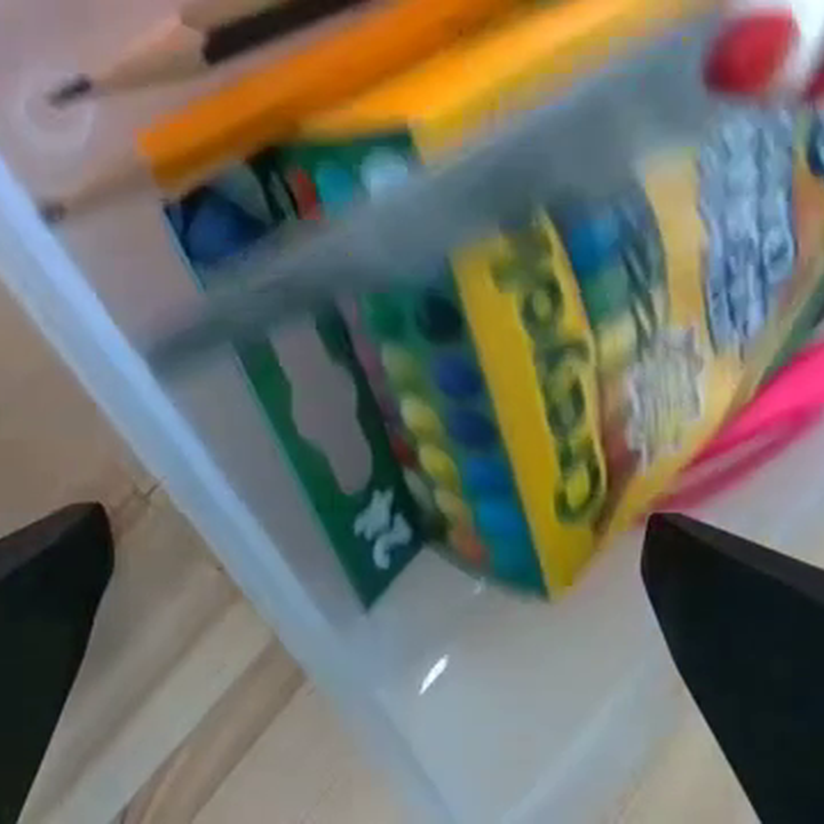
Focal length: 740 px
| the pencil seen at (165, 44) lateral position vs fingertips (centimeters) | 3 left |
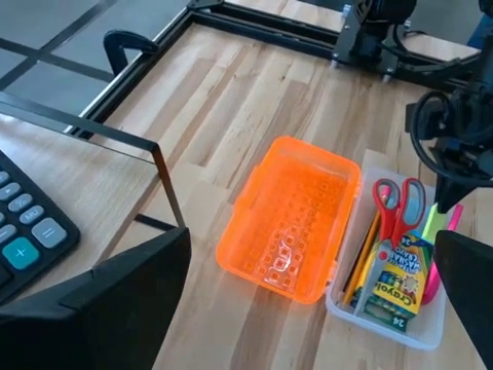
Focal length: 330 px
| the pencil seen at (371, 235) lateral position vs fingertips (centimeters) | 10 right |
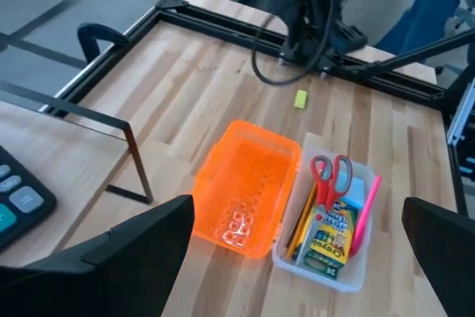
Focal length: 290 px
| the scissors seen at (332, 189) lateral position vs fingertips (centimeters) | 7 right |
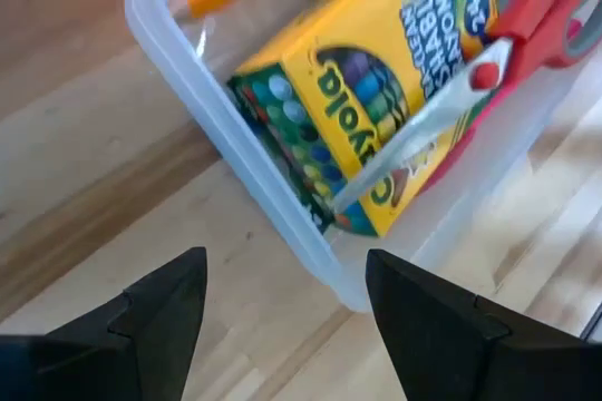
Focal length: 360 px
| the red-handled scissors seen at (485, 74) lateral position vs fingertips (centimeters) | 8 right |
